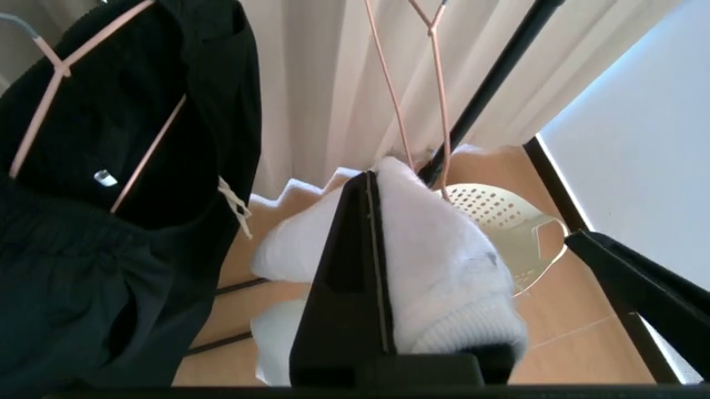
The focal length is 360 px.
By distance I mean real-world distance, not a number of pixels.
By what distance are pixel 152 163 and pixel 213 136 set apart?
0.237ft

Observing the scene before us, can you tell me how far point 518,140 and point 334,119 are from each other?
3.280 feet

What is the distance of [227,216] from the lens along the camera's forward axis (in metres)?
0.50

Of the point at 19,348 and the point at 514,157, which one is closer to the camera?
the point at 19,348

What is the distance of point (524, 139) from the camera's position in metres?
1.66

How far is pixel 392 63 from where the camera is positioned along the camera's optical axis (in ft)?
3.17

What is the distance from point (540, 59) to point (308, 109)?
0.74 meters

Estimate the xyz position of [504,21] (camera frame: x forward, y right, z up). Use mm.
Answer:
(924, 385, 454)

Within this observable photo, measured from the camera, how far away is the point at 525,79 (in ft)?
3.95

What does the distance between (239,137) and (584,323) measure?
150.3 centimetres

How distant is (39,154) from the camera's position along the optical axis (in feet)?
0.91

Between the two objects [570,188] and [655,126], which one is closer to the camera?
[655,126]

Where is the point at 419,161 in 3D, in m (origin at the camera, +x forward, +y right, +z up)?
(1.538, 0.280, 0.160)

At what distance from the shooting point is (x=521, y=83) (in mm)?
1227

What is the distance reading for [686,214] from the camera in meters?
1.14

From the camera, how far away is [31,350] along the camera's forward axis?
11.29 inches

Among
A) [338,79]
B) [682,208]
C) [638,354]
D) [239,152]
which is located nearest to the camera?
[239,152]

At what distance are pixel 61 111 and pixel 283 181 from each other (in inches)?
42.71

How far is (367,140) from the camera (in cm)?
128.4

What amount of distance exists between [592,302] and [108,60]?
5.643ft

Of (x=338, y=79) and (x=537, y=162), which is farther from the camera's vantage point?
(x=537, y=162)

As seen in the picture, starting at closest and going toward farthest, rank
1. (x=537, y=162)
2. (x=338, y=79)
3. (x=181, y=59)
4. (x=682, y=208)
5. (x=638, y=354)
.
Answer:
(x=181, y=59) < (x=338, y=79) < (x=682, y=208) < (x=638, y=354) < (x=537, y=162)

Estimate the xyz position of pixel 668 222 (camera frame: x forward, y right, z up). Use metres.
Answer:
(1.191, 1.039, -0.077)
